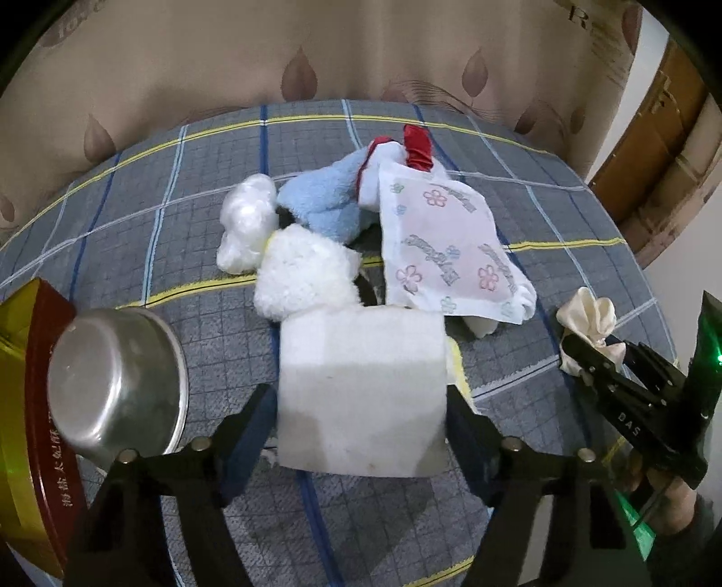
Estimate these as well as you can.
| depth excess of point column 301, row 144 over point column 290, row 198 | 3.5 inches |
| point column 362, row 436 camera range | 3.8 inches |
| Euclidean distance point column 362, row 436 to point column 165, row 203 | 10.1 inches |
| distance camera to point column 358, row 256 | 6.5 inches |
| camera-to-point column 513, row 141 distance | 13.7 inches |
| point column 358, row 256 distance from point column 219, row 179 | 6.8 inches |
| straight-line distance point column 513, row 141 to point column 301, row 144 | 14.0 inches |
